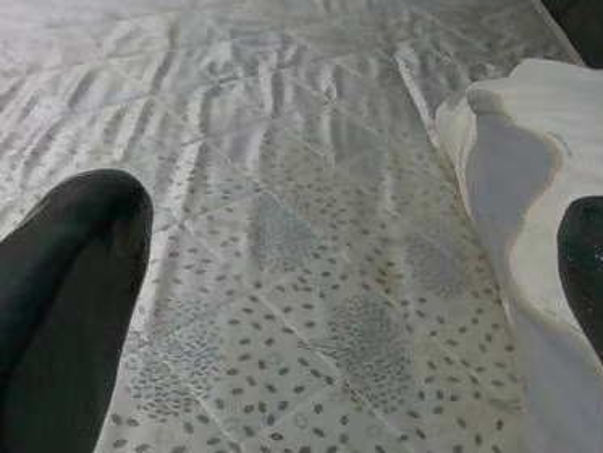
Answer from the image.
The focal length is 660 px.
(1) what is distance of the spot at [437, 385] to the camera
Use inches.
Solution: approx. 20.3in
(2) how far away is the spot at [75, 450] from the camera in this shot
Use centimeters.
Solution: approx. 8.1cm
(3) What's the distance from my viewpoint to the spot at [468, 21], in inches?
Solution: approx. 42.5in
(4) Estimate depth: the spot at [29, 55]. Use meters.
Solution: approx. 0.751m
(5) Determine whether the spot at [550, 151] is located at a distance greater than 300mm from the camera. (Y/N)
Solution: Y
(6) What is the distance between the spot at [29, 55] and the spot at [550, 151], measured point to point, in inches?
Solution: approx. 22.7in
